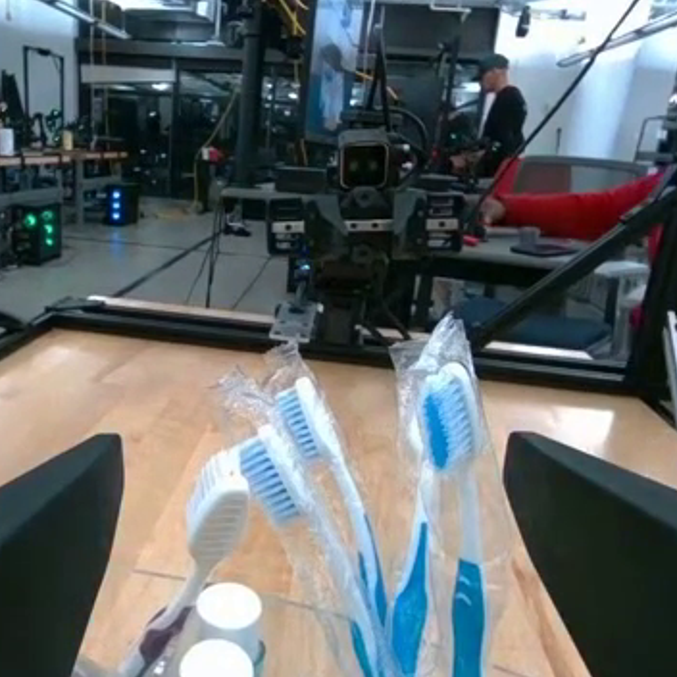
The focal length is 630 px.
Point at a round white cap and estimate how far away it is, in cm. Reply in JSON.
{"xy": [229, 601], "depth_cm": 21.3}
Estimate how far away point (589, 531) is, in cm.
8.4
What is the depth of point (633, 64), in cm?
516.7
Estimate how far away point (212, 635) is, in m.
0.202
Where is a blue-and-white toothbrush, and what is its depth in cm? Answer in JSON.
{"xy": [454, 435], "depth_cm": 17.7}
